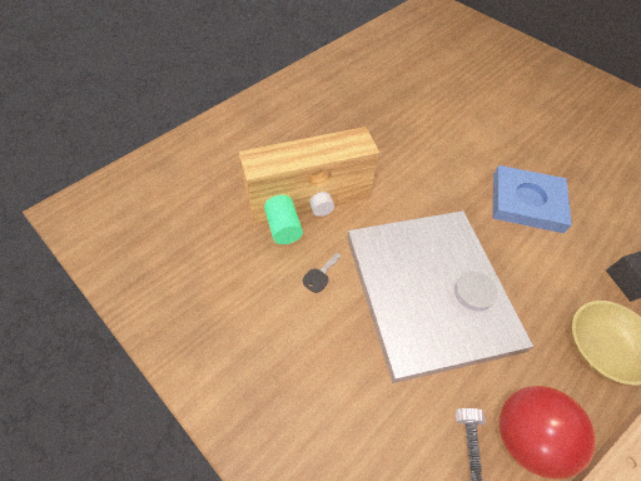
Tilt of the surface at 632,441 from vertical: 90 deg
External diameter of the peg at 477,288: 4 centimeters
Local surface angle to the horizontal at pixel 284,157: 0 deg
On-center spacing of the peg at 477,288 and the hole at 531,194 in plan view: 16 centimeters
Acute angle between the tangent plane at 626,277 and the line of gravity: 0 deg
